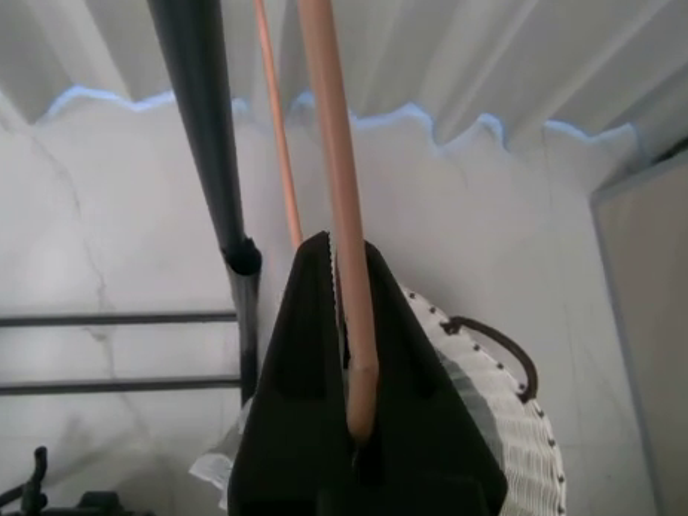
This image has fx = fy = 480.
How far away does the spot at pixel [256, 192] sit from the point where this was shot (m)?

1.156 metres

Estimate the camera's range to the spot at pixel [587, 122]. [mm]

1292 millimetres

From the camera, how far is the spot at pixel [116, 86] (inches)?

43.5 inches

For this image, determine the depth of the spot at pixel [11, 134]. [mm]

1074 millimetres

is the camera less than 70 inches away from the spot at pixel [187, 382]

yep

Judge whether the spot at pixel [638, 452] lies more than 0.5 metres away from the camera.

yep

